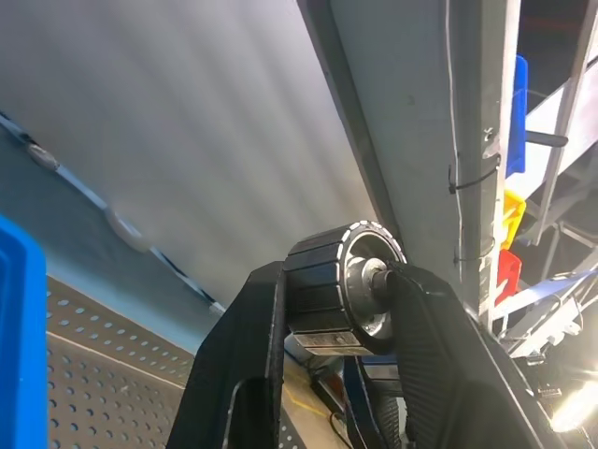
Operator: Range to the dark hub at pixel column 332, row 299?
Robot: Roughly 3.5 inches.
Operator: Pixel column 191, row 58 — depth?
Robot: Maybe 21.0 inches.
Operator: Nearer to camera: pixel column 35, row 355, or pixel column 124, row 83?
Robot: It looks like pixel column 35, row 355 is nearer.
